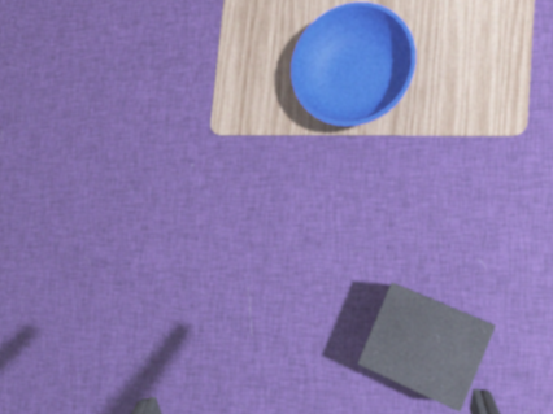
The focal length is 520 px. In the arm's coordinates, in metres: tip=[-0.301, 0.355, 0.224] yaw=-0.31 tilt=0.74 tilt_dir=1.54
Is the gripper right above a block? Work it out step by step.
Block: at (426, 345)
Where the gripper would land, going straight down: (407, 351)
Error right in the image ≈ 0.011 m
Error up in the image ≈ 0.004 m
Image right, in the arm's axes = (cos(yaw), sin(yaw)) = (cos(-0.31), sin(-0.31)) = (0.952, -0.305)
Image up, in the arm's axes = (-sin(yaw), cos(yaw)) = (0.305, 0.952)
Move = error right * image right + error up * image up = 0.011 * (0.952, -0.305) + 0.004 * (0.305, 0.952) = (0.012, 0.000) m
New position = tip + move = (-0.301, 0.355) + (0.012, 0.000) = (-0.289, 0.355) m
Distance to move = sqrt(0.012^2 + 0.000^2) = 0.012 m
Lined up (within 0.02 m)? 0.012 < 0.02, so yes
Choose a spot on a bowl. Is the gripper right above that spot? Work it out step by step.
Bowl: at (353, 64)
Where the gripper would land, going straight down: (407, 351)
Error right in the image ≈ -0.038 m
Error up in the image ≈ 0.207 m
Image right, in the arm's axes = (cos(yaw), sin(yaw)) = (cos(-0.31), sin(-0.31)) = (0.952, -0.305)
Image up, in the arm's axes = (-sin(yaw), cos(yaw)) = (0.305, 0.952)
Move = error right * image right + error up * image up = -0.038 * (0.952, -0.305) + 0.207 * (0.305, 0.952) = (0.027, 0.209) m
New position = tip + move = (-0.301, 0.355) + (0.027, 0.209) = (-0.274, 0.564) m
Distance to move = sqrt(0.027^2 + 0.209^2) = 0.211 m
Lined up (within 0.02 m)? 0.211 >= 0.02, so no
